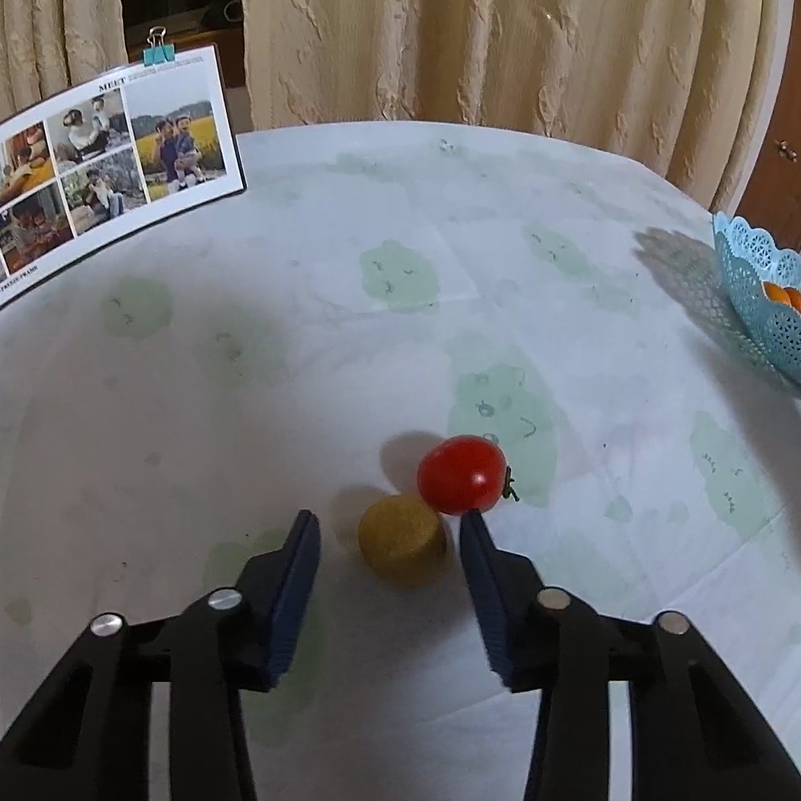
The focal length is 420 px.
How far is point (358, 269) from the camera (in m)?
0.22
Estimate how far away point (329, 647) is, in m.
0.11
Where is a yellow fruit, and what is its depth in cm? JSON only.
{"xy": [404, 543], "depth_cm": 11.3}
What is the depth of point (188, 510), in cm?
13.4
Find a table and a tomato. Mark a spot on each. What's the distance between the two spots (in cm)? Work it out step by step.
Table: at (192, 442), depth ≈ 15.1 cm
Tomato: at (461, 475), depth ≈ 12.4 cm
Difference in the image plane ≈ 10.0 cm
Depth difference = 15.1 - 12.4 = 2.7 cm
Total distance = √(difference in the image plane² + depth difference²) = √(10.0² + 2.7²) = 10.4 cm
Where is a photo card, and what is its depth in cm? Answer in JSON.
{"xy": [71, 186], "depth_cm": 20.6}
